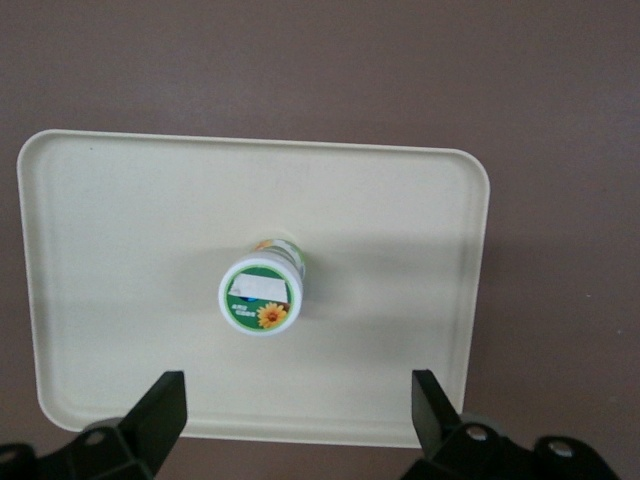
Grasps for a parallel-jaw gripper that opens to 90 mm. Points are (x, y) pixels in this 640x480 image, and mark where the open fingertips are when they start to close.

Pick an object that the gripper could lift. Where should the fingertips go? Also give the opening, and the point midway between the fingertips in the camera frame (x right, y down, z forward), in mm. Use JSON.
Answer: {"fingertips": [[219, 260], [313, 306]], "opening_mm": 76, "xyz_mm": [-42, 31, 278]}

